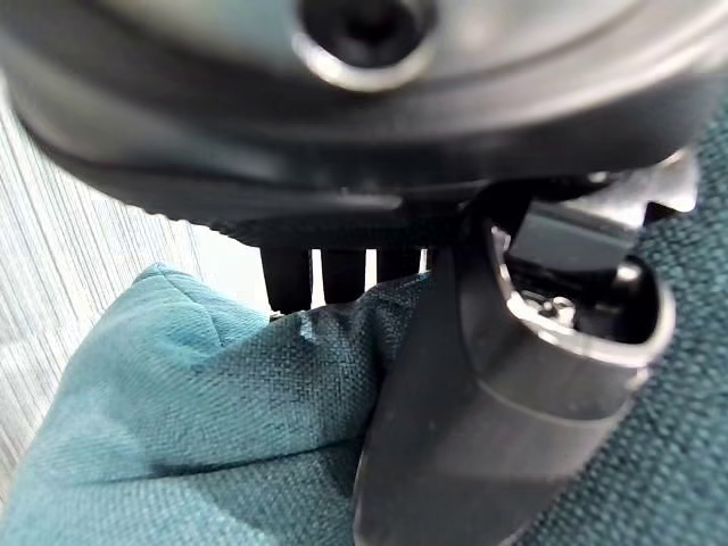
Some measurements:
Operator: Estimate, in the real 3D scene, the distance from point x=440, y=460 to point x=510, y=472. Reply in plain English.
Robot: Roughly 14 mm in a straight line.
Operator: What's the z-distance of point x=440, y=460 from the camera? Reply in plain English.
Robot: 71 mm.
Operator: Tell me the distance from the viewpoint to point x=41, y=511. Reply in plain English.
Robot: That's 77 mm.
Operator: how far away is point x=697, y=495 from the camera in this shot
Reply in plain English.
Robot: Roughly 66 mm from the viewpoint.
Operator: How far do you reckon point x=697, y=495 is from point x=454, y=158? Reply in plain English.
Robot: Close to 80 mm.
Operator: For this image, determine the depth of point x=596, y=270. Reply in plain English.
Robot: About 64 mm from the camera.
